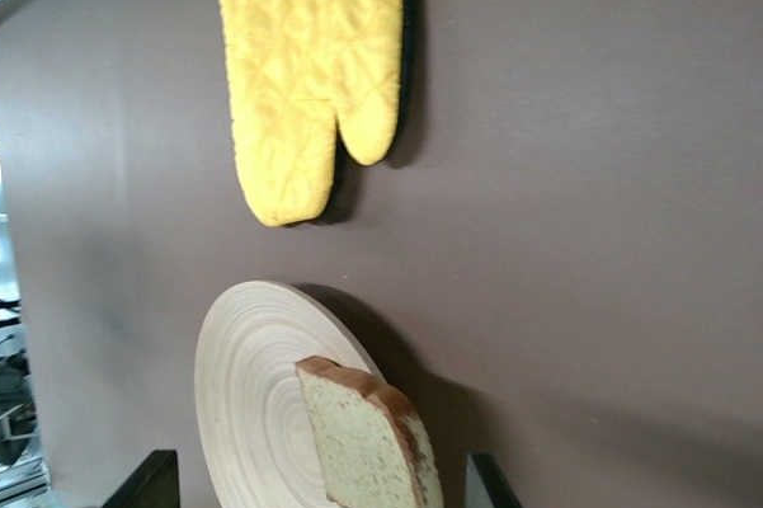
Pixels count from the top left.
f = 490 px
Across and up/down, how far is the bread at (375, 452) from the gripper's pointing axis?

0.8 inches right; 2.2 inches down.

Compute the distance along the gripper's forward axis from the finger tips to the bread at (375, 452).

4.9 inches.

